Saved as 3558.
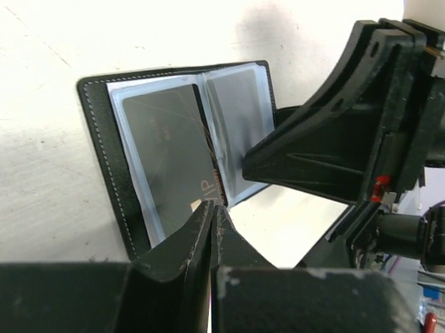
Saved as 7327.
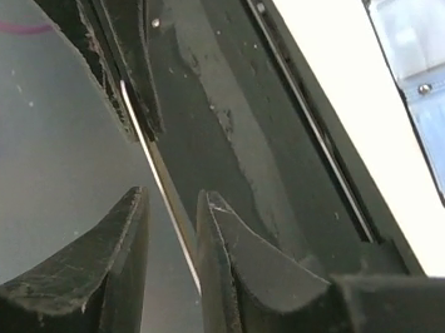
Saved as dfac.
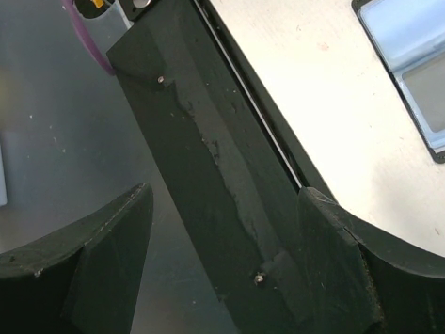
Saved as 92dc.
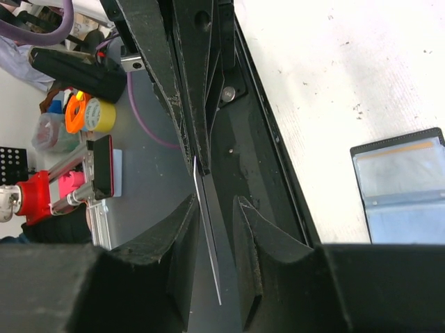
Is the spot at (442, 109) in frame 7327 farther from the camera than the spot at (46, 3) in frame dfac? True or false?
False
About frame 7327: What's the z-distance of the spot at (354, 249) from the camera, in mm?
371
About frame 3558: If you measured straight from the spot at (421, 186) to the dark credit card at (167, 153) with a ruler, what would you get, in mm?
690
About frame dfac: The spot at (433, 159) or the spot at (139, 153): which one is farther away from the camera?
spot at (139, 153)
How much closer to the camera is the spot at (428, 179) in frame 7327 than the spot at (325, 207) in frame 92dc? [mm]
63
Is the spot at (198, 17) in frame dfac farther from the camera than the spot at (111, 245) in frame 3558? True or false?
True
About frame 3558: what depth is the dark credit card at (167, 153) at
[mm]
177
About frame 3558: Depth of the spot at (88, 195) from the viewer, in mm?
155
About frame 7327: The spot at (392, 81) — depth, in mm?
338
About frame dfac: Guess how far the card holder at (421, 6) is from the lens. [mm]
289
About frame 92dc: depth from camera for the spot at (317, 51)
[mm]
421
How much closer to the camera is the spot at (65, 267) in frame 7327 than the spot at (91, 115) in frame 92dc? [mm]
642
